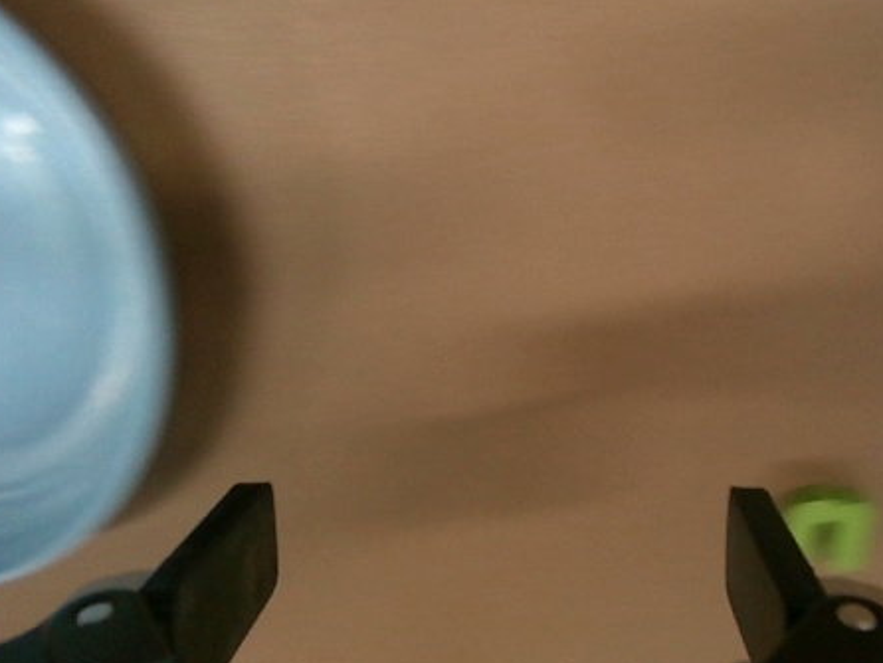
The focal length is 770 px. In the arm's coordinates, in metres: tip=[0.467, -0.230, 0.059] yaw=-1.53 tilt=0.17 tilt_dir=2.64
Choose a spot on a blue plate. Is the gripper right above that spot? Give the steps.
Blue plate: pixel (8, 349)
Spot straight below the gripper: (532, 400)
Error right in the image ~ -0.159 m
Error up in the image ~ 0.016 m
Image right, in the arm's axes = (cos(yaw), sin(yaw)) = (cos(-1.53), sin(-1.53)) = (0.041, -0.999)
Image up, in the arm's axes = (-sin(yaw), cos(yaw)) = (0.999, 0.041)
Move = error right * image right + error up * image up = -0.159 * (0.041, -0.999) + 0.016 * (0.999, 0.041) = (0.009, 0.159) m
Target = tip + move = (0.467, -0.230) + (0.009, 0.159) = (0.476, -0.071) m
Distance to move = sqrt(0.009**2 + 0.159**2) = 0.159 m
Lined up (within 0.02 m)? 0.159 >= 0.02, so no
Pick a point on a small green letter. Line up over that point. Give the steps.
Small green letter: pixel (828, 527)
Spot straight below the gripper: (532, 400)
Error right in the image ~ 0.088 m
Error up in the image ~ -0.038 m
Image right, in the arm's axes = (cos(yaw), sin(yaw)) = (cos(-1.53), sin(-1.53)) = (0.041, -0.999)
Image up, in the arm's axes = (-sin(yaw), cos(yaw)) = (0.999, 0.041)
Move = error right * image right + error up * image up = 0.088 * (0.041, -0.999) + (-0.038) * (0.999, 0.041) = (-0.034, -0.089) m
Target = tip + move = (0.467, -0.230) + (-0.034, -0.089) = (0.433, -0.319) m
Distance to move = sqrt((-0.034)**2 + (-0.089)**2) = 0.095 m
Lined up already (within 0.02 m)? 0.095 >= 0.02, so no
